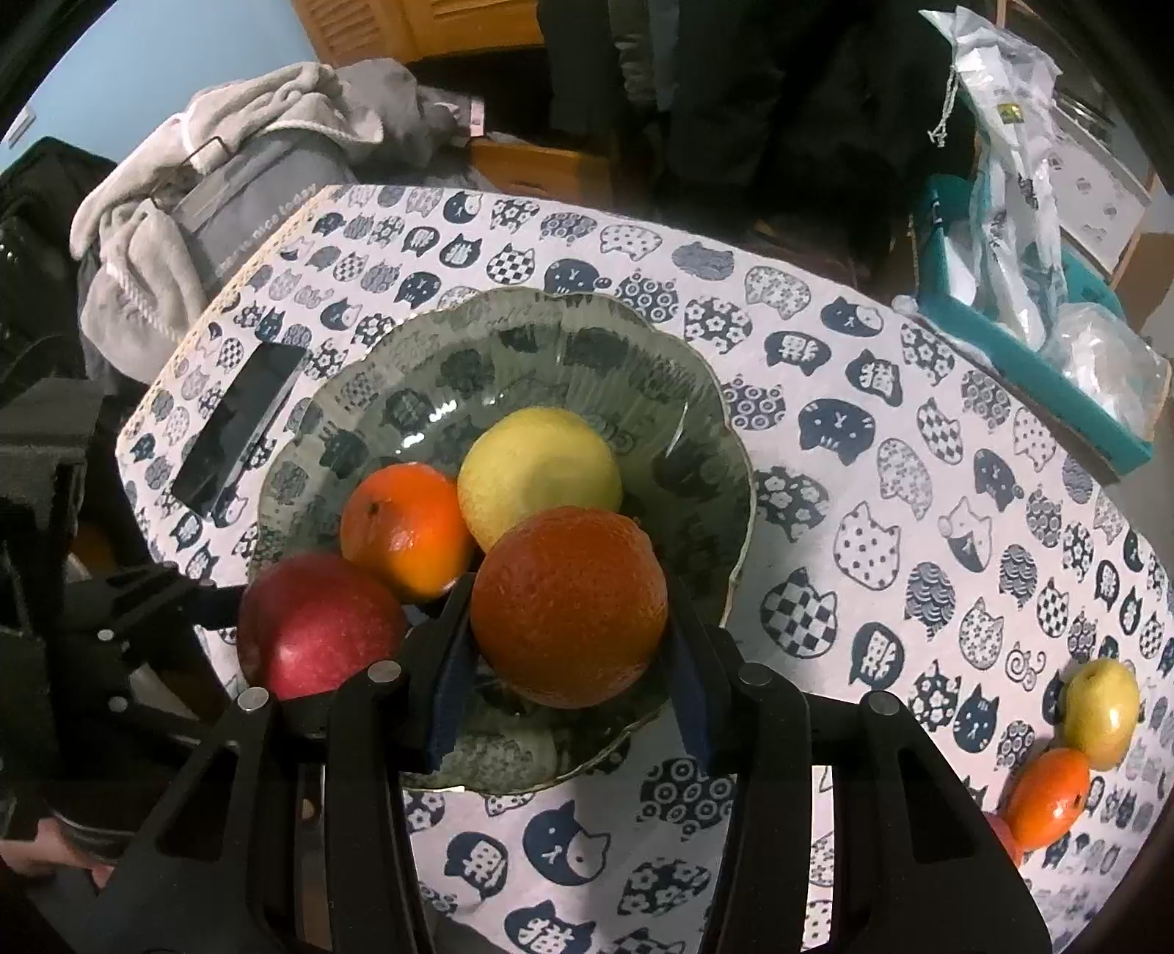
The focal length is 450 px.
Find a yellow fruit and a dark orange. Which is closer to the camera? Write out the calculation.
Yellow fruit: at (540, 459), depth ≈ 17.2 cm
Dark orange: at (569, 614), depth ≈ 8.5 cm
Depths: 8.5 < 17.2
Closer to the camera: dark orange
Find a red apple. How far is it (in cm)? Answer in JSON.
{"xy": [315, 621], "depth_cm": 12.7}
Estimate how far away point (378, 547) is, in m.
0.18
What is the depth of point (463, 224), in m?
0.33
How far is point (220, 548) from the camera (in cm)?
24.0
